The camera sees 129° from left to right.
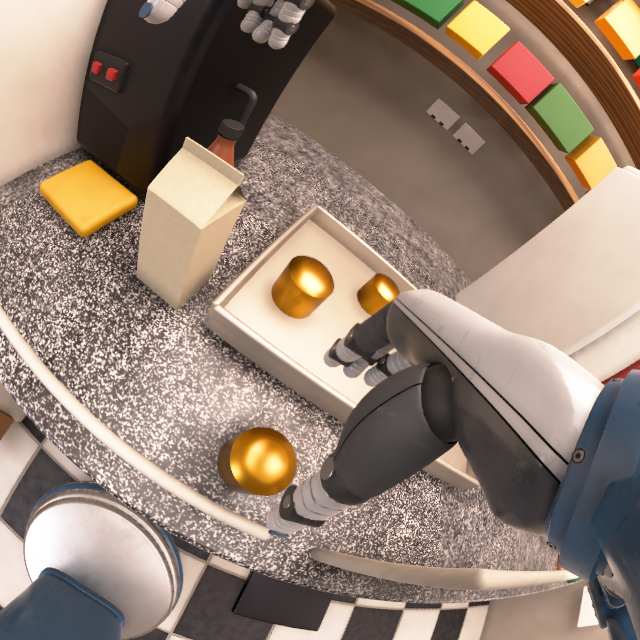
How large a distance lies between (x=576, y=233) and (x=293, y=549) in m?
0.911

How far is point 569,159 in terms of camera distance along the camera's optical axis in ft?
2.703

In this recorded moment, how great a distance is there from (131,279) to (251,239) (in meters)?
0.253

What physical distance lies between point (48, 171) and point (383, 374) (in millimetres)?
704

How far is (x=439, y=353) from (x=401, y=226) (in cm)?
103.1

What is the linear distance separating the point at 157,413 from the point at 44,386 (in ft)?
0.514

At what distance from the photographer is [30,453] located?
609mm

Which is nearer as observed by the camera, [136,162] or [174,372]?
[174,372]

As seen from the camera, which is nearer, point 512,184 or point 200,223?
point 200,223

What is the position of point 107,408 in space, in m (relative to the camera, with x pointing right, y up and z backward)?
(-0.254, -0.106, -0.260)

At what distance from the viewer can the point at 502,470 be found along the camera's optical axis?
0.200 feet

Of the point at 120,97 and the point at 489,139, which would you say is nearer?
the point at 120,97

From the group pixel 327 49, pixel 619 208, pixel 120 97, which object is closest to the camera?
pixel 120 97

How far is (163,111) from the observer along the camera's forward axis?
298 millimetres

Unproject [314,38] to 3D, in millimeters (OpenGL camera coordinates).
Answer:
(-12, 594, -386)

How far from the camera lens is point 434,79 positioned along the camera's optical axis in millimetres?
1083

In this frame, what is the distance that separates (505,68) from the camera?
0.688m

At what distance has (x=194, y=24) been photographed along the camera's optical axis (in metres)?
0.196

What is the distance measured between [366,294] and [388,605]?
179.1 cm

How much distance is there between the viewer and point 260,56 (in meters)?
0.334

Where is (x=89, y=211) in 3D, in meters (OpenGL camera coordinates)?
(-0.370, 0.174, -0.325)

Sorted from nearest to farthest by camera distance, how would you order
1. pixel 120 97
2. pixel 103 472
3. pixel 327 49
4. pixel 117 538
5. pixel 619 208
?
pixel 103 472 → pixel 120 97 → pixel 619 208 → pixel 117 538 → pixel 327 49

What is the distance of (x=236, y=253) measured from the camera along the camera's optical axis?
497 millimetres
